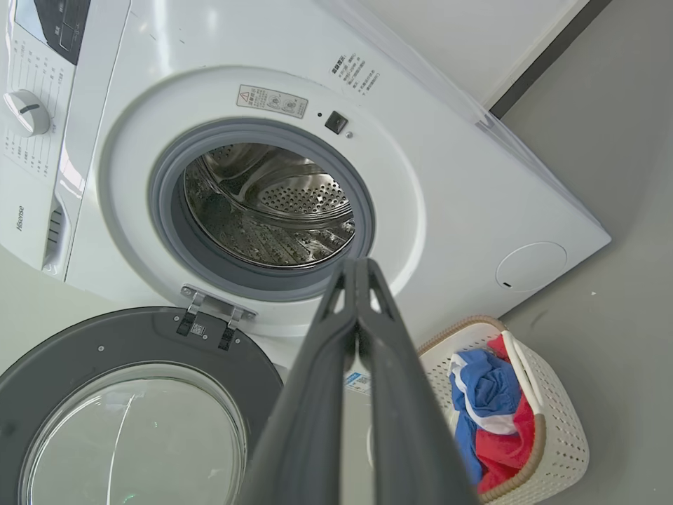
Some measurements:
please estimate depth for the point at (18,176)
about 0.493 meters

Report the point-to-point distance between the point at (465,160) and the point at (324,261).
about 0.332 meters

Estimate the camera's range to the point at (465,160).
about 0.442 meters

